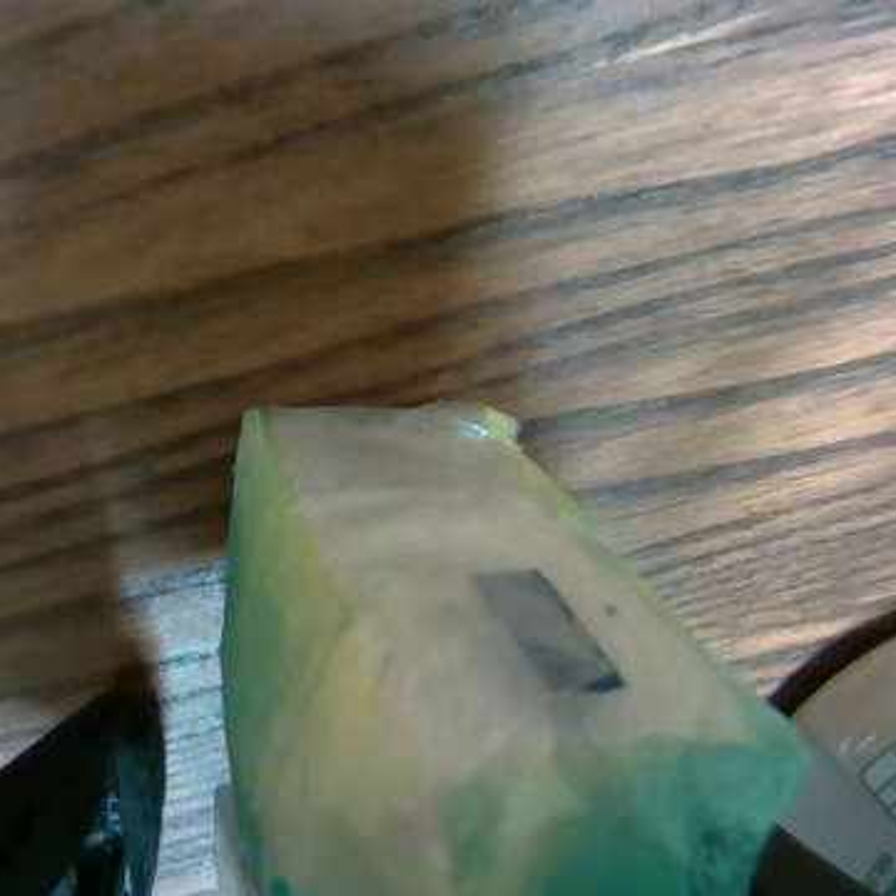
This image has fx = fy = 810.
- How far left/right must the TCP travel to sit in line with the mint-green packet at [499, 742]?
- 9mm right
